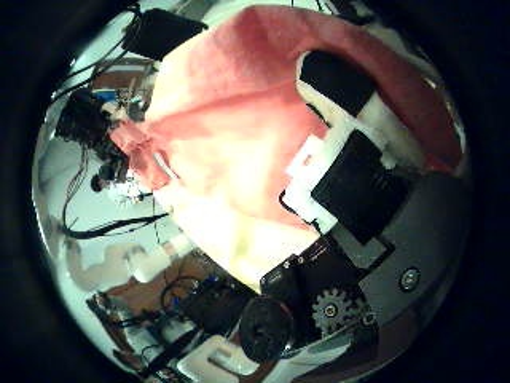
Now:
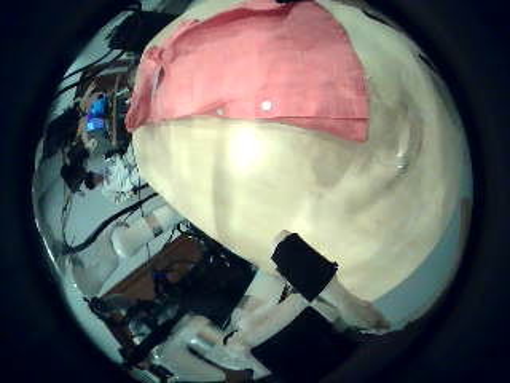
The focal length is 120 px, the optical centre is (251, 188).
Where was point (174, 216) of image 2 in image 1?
[189, 243]
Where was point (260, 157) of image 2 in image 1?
[289, 238]
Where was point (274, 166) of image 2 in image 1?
[299, 247]
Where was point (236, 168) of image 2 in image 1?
[266, 238]
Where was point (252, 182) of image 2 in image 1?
[278, 251]
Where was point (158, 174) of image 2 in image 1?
[177, 207]
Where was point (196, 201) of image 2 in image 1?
[220, 245]
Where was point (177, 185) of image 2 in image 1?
[200, 226]
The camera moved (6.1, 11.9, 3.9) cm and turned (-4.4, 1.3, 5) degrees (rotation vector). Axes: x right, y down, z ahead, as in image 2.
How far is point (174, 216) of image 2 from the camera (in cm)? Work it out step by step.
Same point in image 1: (189, 243)
Lens distortion: too large to triangulate
Depth by eye ≈ 43.3 cm
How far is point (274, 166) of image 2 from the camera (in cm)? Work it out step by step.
Same point in image 1: (299, 247)
Lens distortion: too large to triangulate
Depth by eye ≈ 17.5 cm
